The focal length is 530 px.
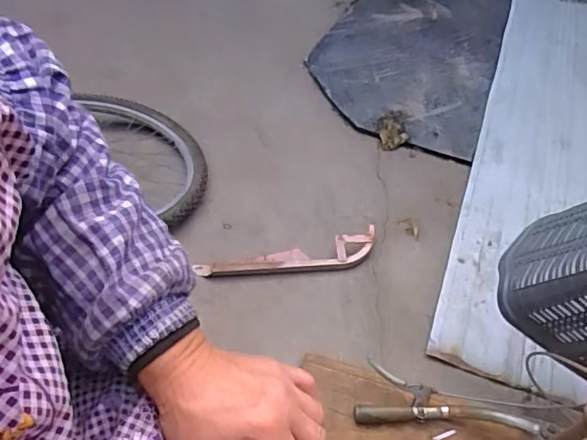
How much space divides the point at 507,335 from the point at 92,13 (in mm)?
1568

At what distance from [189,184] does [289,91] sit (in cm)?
50.6

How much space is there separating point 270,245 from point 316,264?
129 mm

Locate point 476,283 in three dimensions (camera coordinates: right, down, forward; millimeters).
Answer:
(392, 137, 1123)

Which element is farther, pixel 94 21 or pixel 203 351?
pixel 94 21

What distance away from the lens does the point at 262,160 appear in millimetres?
1316

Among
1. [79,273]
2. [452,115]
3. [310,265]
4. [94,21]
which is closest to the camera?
[79,273]

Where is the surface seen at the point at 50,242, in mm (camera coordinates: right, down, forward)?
(-163, 16, 355)

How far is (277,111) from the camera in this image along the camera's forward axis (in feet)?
4.853

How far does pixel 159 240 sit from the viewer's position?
400 millimetres

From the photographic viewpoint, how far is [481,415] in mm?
839

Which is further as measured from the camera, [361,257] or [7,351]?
[361,257]

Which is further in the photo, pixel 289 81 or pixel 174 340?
pixel 289 81

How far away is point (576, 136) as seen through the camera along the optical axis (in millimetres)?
1448

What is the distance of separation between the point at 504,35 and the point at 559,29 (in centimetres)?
21.7

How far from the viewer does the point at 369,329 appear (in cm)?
103.0

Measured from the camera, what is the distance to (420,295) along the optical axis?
3.526ft

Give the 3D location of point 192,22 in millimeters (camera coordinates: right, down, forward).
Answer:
(-335, -650, 1811)

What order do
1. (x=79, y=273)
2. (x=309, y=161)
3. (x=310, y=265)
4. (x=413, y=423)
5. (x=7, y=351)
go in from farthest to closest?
(x=309, y=161), (x=310, y=265), (x=413, y=423), (x=79, y=273), (x=7, y=351)

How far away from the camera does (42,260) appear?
14.06 inches

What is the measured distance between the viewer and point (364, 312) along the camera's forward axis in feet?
3.462

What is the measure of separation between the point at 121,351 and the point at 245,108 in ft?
3.981

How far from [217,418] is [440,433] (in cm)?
63.7
